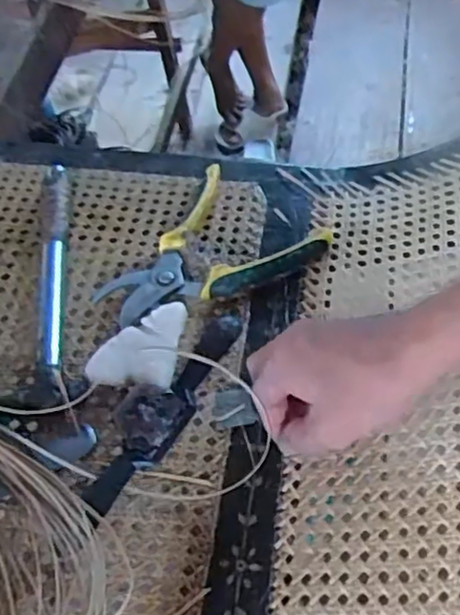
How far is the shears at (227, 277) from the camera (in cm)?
53.2
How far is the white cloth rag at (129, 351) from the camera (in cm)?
48.6
